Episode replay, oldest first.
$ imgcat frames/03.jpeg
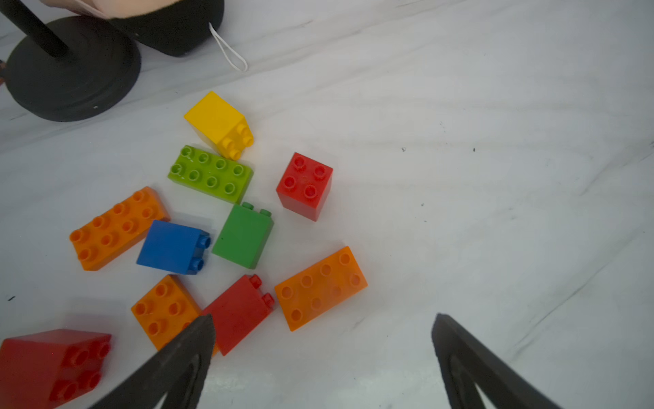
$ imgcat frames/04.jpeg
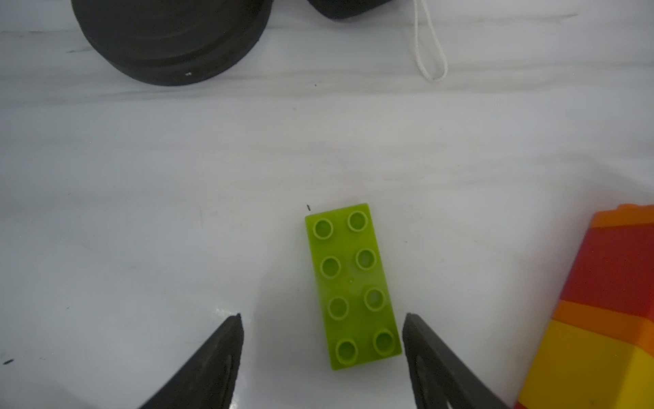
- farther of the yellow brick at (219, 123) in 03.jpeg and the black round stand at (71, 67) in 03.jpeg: the black round stand
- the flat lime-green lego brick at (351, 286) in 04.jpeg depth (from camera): 103 millimeters
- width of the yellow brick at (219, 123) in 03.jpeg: 34 millimeters
